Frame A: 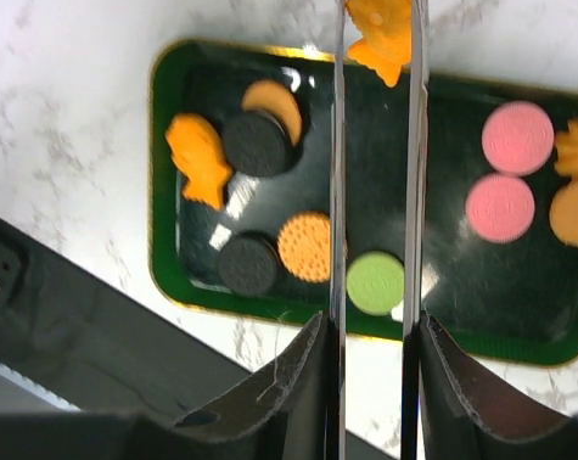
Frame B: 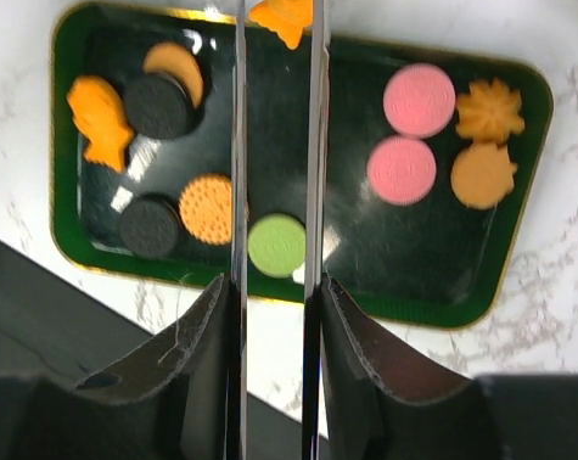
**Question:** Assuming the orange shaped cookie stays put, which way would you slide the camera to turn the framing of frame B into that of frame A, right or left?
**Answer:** Left.

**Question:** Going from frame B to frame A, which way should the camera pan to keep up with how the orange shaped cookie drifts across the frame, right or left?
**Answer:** Right.

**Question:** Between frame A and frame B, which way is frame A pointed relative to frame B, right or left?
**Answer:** Left.

